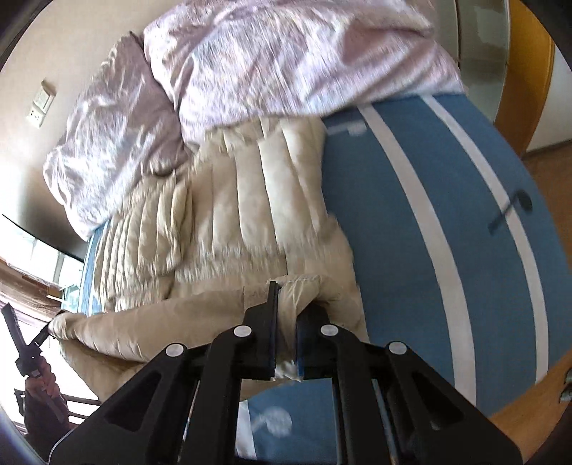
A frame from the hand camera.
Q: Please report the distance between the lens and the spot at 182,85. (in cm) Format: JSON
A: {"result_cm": 32.4}
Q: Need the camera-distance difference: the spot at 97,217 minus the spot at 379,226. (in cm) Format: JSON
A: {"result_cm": 28.0}
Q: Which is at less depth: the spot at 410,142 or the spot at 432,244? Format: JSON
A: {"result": "spot at 432,244"}
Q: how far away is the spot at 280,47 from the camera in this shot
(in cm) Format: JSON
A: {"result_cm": 26.2}
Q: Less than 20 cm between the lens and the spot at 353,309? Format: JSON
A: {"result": true}
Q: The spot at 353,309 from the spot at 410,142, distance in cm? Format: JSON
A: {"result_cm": 30.1}
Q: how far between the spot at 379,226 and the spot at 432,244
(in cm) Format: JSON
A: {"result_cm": 7.3}
